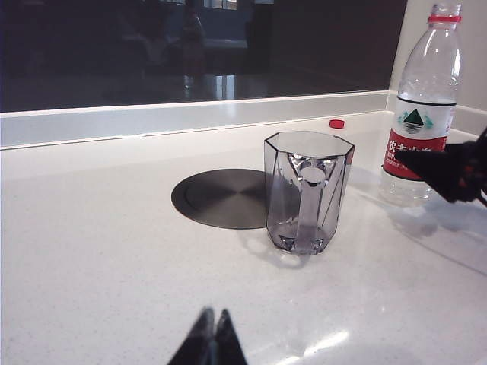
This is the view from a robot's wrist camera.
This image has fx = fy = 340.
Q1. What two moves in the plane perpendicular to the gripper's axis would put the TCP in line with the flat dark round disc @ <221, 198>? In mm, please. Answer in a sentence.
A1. The alignment correction needed for the flat dark round disc @ <221, 198> in gripper coordinates is 30 millimeters left and 147 millimeters down.

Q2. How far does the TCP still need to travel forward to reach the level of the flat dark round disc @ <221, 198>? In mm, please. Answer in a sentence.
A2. The gripper's remaining advance to be level with the flat dark round disc @ <221, 198> is 304 millimeters.

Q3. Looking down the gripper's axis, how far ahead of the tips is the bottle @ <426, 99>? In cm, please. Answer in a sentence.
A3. Along where the gripper points, the separation between its tips and the bottle @ <426, 99> is 30.0 centimeters.

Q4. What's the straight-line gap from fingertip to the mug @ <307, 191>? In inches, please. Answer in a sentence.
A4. Right now, the mug @ <307, 191> is 8.5 inches from the gripper tips.

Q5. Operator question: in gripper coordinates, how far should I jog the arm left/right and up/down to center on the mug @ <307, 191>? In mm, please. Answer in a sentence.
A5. The sideways and vertical offset from the gripper's axis to the mug @ <307, 191> is 57 millimeters right and 72 millimeters down.

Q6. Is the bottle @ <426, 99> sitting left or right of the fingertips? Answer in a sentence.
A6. The lateral correction needed for the bottle @ <426, 99> is to the right.

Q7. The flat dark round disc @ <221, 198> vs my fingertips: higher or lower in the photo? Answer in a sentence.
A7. The flat dark round disc @ <221, 198> is higher in the photo.

